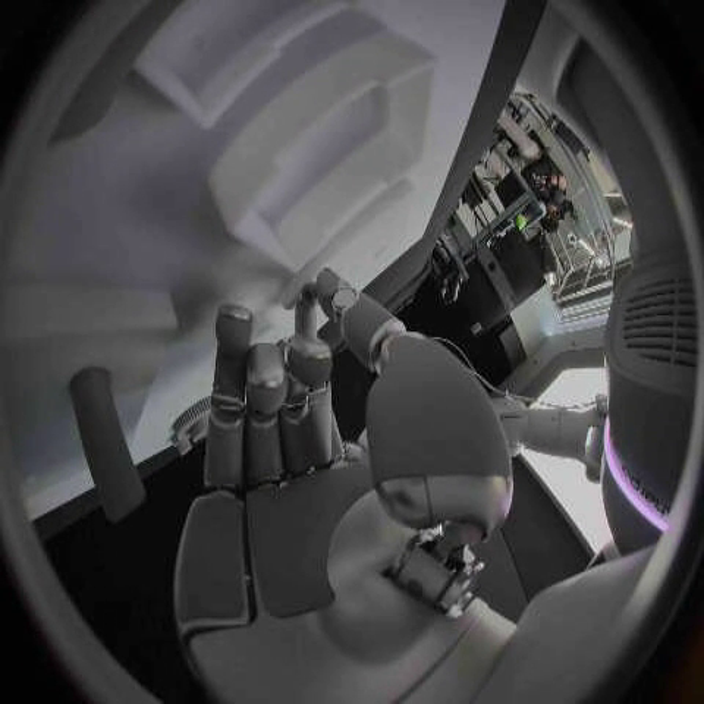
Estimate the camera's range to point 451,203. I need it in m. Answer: About 0.221 meters
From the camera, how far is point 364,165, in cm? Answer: About 6.8 centimeters
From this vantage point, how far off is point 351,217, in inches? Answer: About 4.3 inches
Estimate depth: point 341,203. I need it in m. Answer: About 0.072 meters
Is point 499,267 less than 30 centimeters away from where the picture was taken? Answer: No
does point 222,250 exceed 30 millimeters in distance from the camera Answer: Yes
